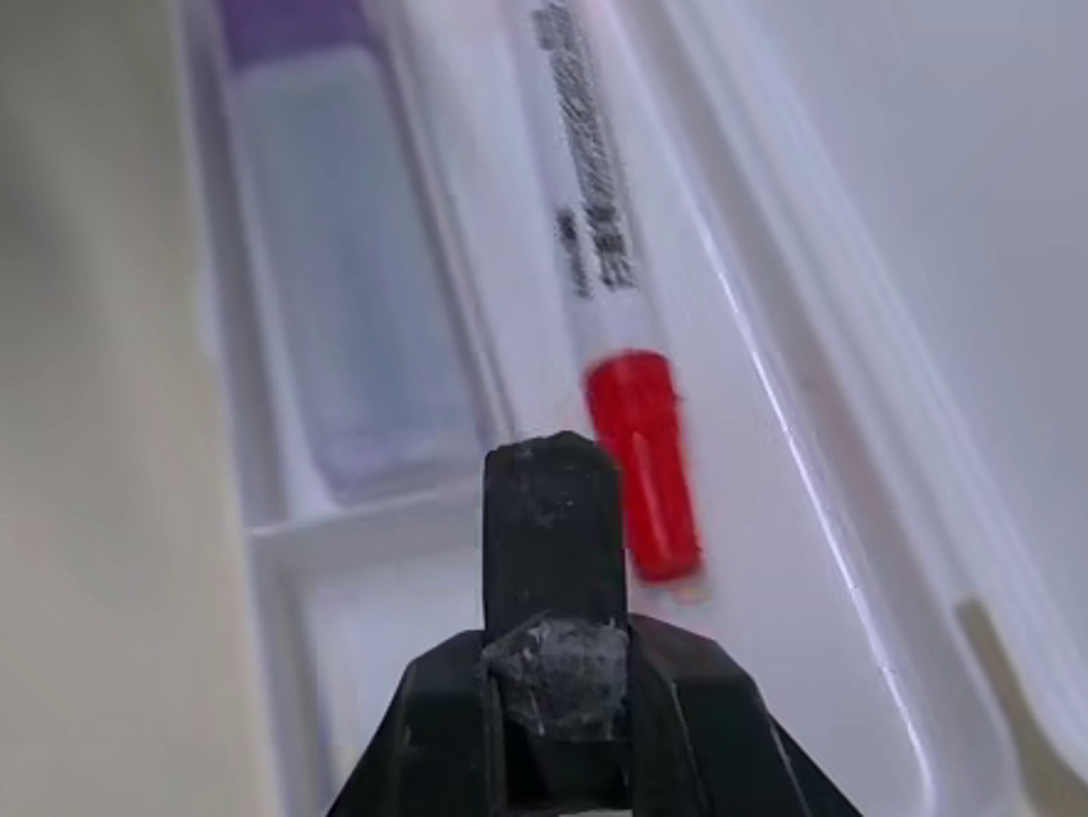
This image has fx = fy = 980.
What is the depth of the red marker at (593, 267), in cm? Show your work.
Real size ~ 1.2 cm
Endpoints: (564, 274), (638, 258)
Size in pixels = sqrt((638 - 564)**2 + (274 - 258)**2) = 76 px
Depth = focal length * real size / size in pixels = 980 * 1.2 / 76 = 15.5 cm
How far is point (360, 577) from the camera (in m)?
0.142
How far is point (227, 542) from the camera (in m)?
0.147
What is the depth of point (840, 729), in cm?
13.1
